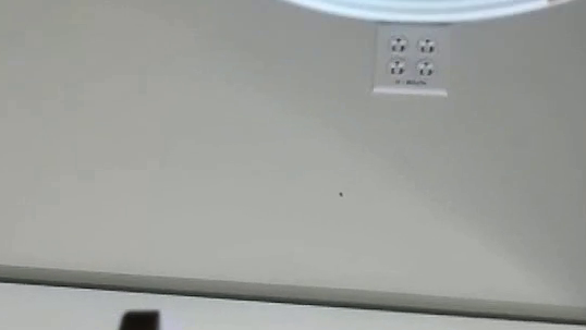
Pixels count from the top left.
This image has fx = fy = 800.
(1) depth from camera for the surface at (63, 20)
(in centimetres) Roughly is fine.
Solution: About 135cm from the camera.
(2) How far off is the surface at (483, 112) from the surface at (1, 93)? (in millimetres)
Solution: About 786mm.
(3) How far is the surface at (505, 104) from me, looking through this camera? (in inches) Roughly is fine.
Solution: 51in from the camera.
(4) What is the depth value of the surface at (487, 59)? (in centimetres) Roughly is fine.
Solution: I'd say 131cm.
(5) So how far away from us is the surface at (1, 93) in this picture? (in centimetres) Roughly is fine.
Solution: 133cm from the camera.
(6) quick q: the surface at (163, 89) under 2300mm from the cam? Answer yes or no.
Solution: Yes
